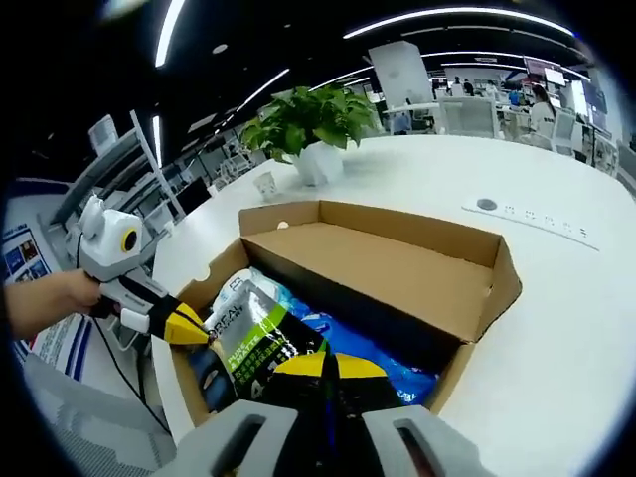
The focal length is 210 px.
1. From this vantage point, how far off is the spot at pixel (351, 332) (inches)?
approx. 6.1 in
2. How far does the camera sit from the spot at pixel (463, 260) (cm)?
approx. 21.0 cm
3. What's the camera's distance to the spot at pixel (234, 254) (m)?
approx. 0.274 m
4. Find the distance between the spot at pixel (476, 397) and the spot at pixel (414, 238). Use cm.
approx. 20.4 cm
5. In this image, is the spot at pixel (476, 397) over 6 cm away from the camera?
yes
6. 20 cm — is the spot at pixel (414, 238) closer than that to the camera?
no
